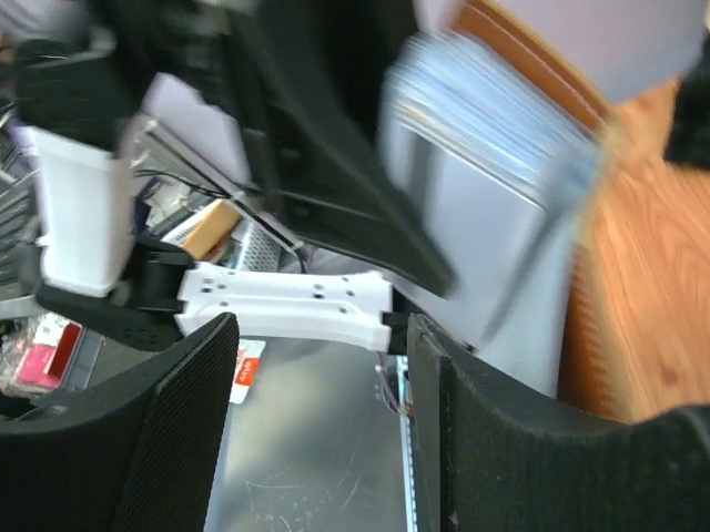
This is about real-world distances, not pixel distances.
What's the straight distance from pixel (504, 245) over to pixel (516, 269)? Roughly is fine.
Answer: Around 1 cm.
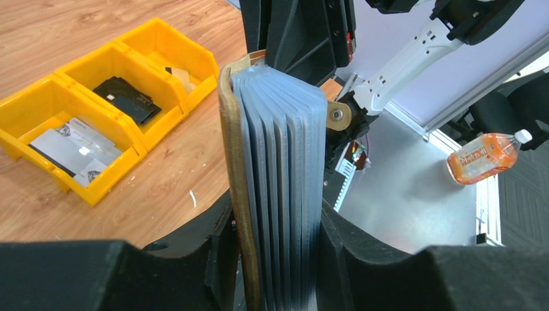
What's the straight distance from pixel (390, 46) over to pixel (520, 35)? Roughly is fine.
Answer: Around 28 cm.
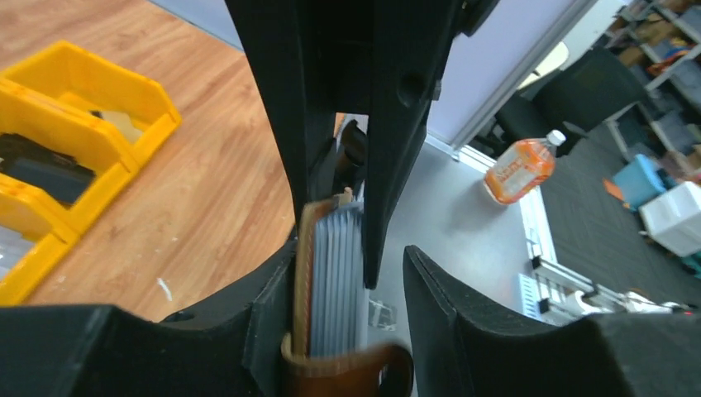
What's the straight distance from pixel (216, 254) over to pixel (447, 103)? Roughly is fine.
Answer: Around 64 cm.
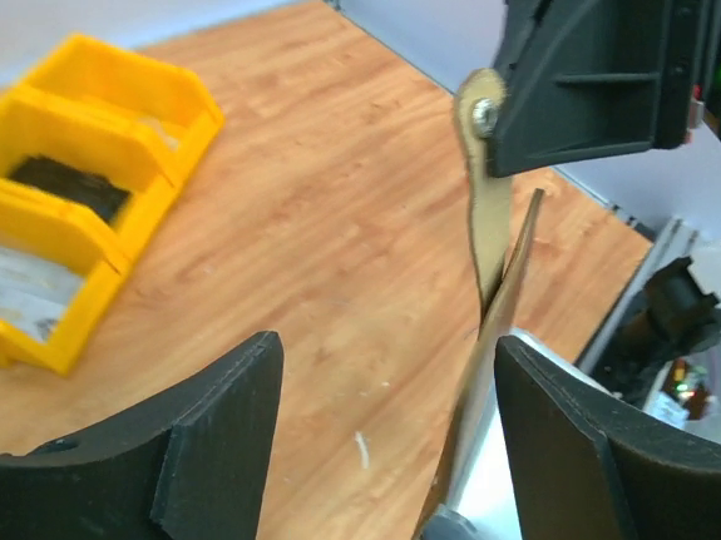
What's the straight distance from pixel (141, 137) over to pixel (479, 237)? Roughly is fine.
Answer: Around 49 cm.
